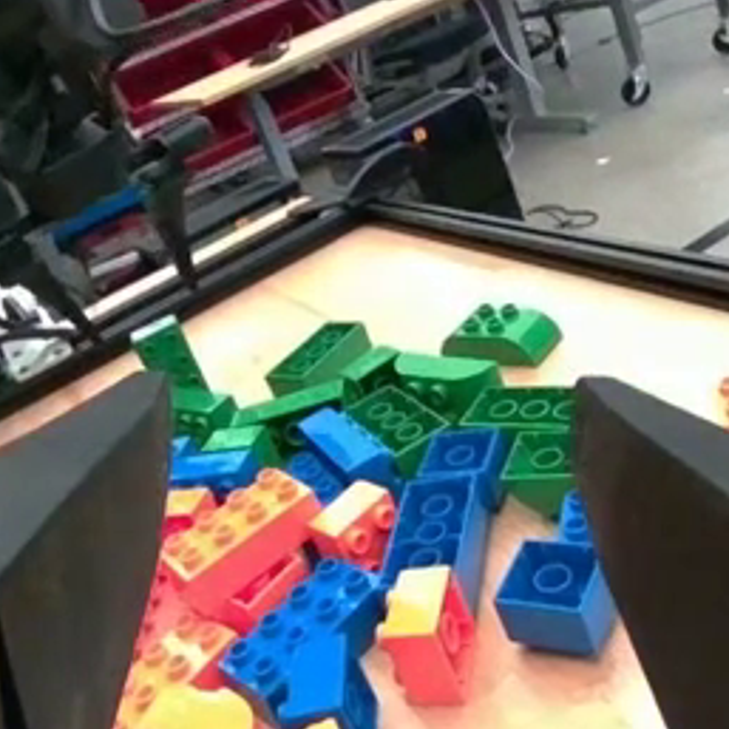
farthest of the green block at pixel (509, 336) and the blue block at pixel (554, 599): The green block.
physical length of the orange block at pixel (219, 554): 6 cm.
sensor-to-orange block at pixel (219, 554) distance: 37 cm.
the orange block at pixel (219, 554)_width: 3 cm.
distance between the blue block at pixel (554, 599) and the green block at pixel (509, 336): 21 cm.
